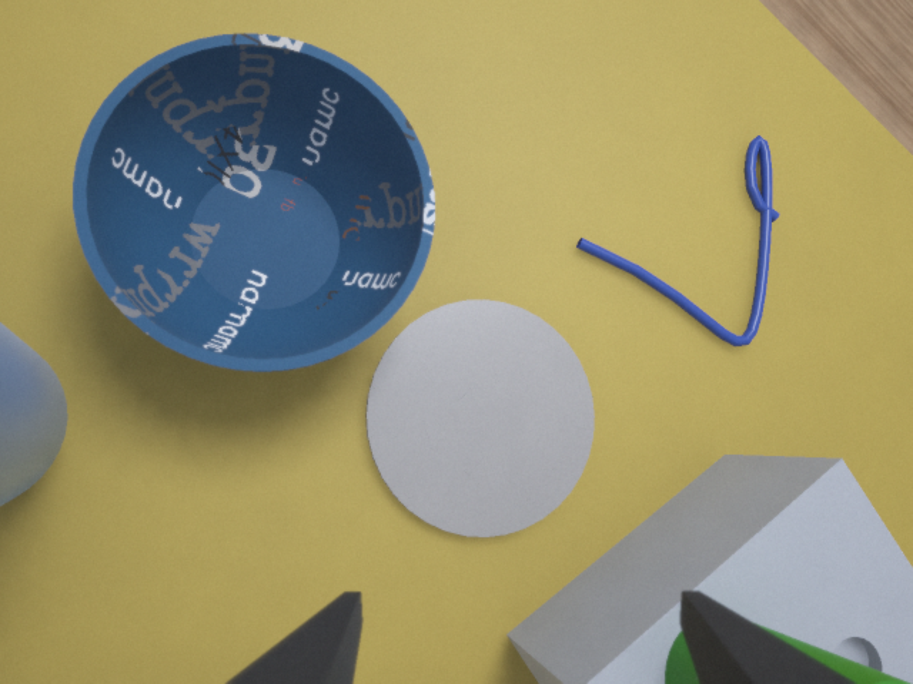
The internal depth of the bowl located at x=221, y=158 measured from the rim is 0.045 m.
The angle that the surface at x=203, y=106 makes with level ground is 63°.
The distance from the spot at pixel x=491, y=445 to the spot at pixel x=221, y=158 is 0.143 m.
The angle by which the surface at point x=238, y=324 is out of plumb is 40°.
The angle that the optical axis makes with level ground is 74°.
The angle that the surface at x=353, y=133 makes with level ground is 64°.
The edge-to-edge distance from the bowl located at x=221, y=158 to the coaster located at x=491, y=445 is 0.024 m.
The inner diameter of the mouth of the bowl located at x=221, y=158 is 0.097 m.
